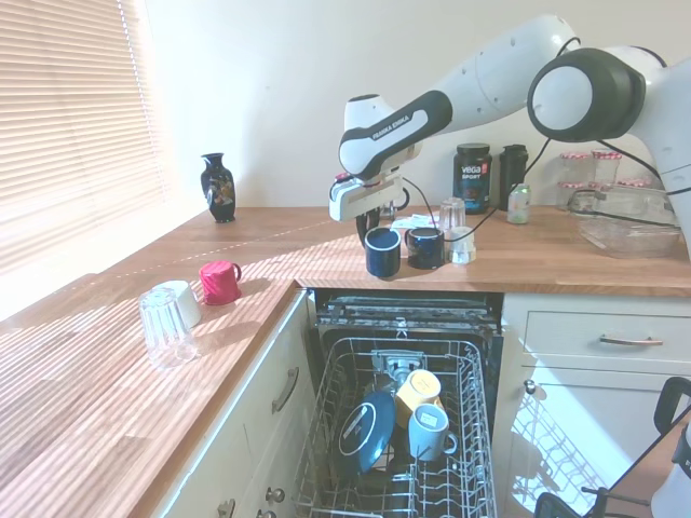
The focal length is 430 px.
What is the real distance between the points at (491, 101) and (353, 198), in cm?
39.0
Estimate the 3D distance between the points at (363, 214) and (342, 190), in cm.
10.0
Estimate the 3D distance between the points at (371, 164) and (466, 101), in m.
0.20
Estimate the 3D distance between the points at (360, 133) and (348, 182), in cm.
18.4
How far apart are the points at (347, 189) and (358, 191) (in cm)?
3.6
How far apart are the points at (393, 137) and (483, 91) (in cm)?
15.9
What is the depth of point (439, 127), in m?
0.67
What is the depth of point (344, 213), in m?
0.95
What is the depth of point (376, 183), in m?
0.95
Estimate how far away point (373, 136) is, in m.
0.74
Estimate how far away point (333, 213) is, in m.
0.95
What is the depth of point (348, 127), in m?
0.88
